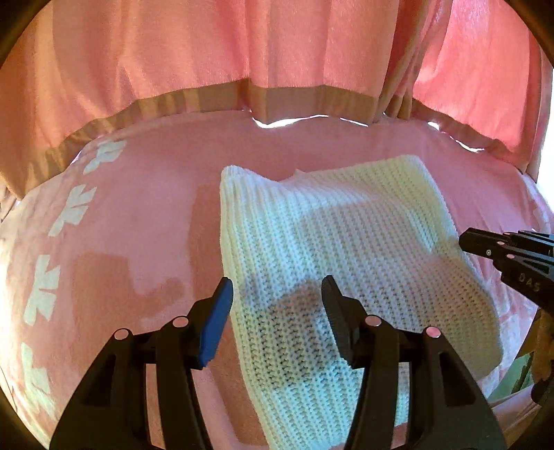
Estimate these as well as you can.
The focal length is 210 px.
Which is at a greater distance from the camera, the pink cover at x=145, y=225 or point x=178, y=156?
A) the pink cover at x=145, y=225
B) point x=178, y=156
B) point x=178, y=156
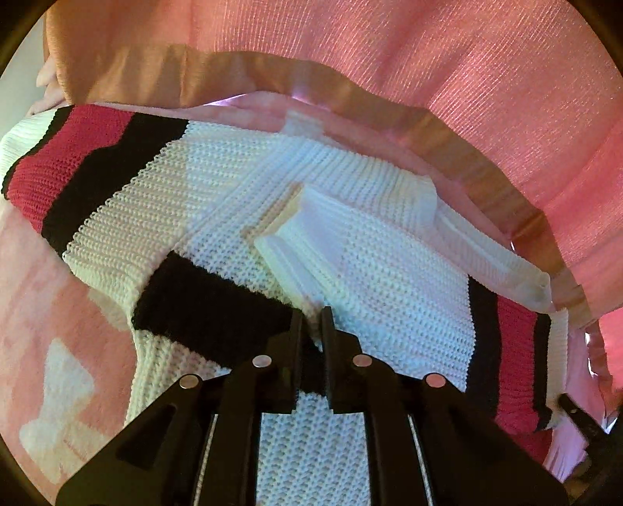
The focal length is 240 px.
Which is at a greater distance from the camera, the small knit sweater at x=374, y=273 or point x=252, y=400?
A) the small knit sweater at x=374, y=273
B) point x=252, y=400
A) the small knit sweater at x=374, y=273
